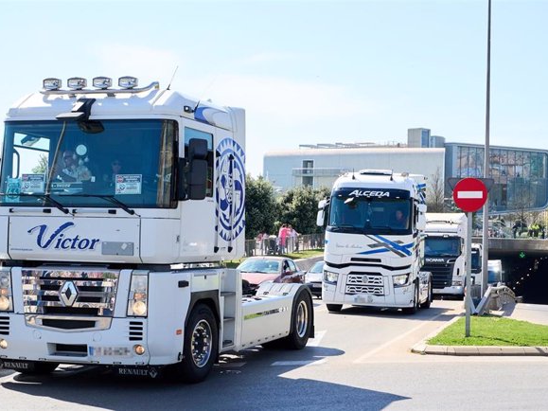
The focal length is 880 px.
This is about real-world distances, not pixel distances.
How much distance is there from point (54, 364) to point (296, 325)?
4.43m

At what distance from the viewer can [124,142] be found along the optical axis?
10.2 meters

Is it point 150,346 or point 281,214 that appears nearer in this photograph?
point 150,346

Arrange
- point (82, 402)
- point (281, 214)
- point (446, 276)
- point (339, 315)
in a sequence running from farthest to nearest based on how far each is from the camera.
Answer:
point (281, 214), point (446, 276), point (339, 315), point (82, 402)

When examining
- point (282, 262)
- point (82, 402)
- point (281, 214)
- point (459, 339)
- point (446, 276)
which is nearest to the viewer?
point (82, 402)

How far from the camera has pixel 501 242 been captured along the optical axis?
7412 cm

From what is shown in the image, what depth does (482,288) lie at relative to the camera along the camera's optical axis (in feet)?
85.9

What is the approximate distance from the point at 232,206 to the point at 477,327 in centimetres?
688

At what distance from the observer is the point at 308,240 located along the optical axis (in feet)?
174

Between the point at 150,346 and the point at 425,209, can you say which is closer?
the point at 150,346

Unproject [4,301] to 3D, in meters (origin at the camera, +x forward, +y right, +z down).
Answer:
(10.29, -3.17, 1.13)

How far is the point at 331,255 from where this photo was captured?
72.4ft

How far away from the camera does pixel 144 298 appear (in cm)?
988

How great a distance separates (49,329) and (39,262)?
0.87 meters

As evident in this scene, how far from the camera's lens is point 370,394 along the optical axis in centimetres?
1016

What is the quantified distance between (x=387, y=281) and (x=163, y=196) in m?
12.5

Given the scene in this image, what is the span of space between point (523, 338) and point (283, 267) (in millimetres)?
12280

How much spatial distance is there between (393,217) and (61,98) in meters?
12.4

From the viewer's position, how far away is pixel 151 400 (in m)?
9.72

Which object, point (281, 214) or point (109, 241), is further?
point (281, 214)

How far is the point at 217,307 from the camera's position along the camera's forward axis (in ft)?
36.6

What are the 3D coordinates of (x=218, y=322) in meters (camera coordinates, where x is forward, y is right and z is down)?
(11.25, -0.72, 1.50)

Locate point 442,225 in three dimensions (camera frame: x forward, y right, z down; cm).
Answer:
(3271, 625, 76)
